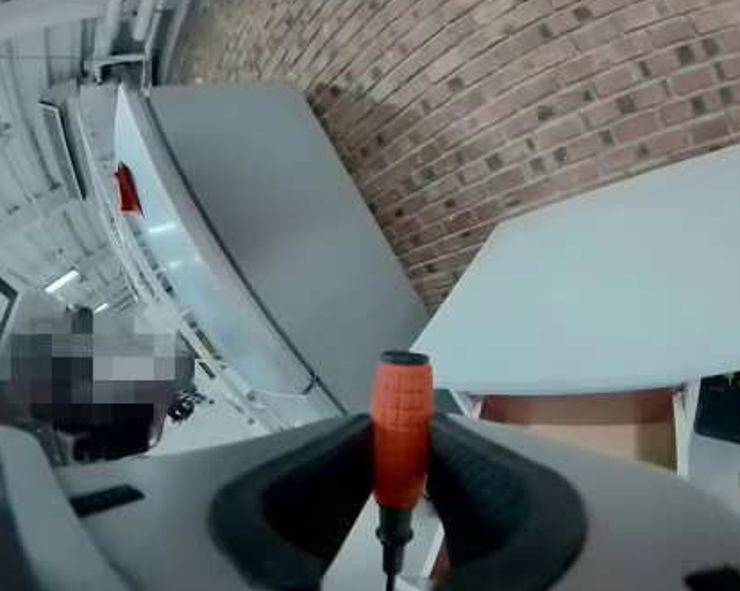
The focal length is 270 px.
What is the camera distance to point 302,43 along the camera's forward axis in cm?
74.4

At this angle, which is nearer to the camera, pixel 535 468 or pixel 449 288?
pixel 535 468

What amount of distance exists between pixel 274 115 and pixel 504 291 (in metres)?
0.799

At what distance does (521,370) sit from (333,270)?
0.588 meters

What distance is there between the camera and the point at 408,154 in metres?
0.783

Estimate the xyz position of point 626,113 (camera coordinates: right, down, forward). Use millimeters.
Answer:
(588, -422, 386)

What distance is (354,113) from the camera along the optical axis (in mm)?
802

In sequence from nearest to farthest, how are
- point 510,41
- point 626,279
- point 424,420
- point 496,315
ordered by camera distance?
point 424,420 → point 626,279 → point 496,315 → point 510,41

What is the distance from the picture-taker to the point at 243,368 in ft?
2.743

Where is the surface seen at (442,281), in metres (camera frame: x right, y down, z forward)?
(0.269, -0.052, 0.977)

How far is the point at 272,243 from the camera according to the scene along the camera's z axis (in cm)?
64.4

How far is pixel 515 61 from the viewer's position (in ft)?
1.544

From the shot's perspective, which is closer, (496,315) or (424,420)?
(424,420)

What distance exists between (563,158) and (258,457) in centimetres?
80.1

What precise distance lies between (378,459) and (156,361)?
0.159 m

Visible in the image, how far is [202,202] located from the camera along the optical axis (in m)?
0.542

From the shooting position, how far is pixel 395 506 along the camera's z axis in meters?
0.100
